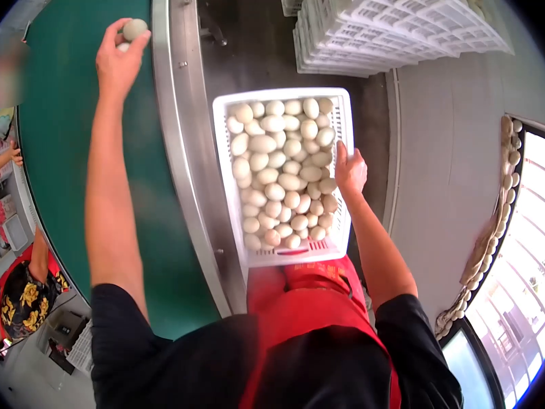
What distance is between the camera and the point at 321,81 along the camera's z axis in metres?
1.062

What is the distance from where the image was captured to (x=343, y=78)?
41.90 inches

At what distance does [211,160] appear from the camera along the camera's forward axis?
0.579m

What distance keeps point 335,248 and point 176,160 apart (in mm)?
504

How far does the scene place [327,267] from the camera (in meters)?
0.602

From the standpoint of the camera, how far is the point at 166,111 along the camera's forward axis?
1.084 ft

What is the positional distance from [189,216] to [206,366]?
31.1 cm

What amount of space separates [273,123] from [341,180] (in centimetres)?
21.5

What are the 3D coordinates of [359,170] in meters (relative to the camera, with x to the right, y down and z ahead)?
(0.208, -0.082, 0.467)

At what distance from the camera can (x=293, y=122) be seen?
0.491 meters

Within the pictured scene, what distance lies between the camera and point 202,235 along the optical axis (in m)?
0.443

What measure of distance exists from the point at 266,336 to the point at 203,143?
51.6cm

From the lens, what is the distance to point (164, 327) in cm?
63.9

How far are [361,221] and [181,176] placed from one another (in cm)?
38.7

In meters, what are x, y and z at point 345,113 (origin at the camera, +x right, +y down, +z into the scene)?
(0.177, -0.218, 0.445)

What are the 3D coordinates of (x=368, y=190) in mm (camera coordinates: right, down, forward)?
(722, -104, 1458)

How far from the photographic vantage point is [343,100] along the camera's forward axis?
437 millimetres

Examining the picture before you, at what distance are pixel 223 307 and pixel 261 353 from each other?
359 millimetres
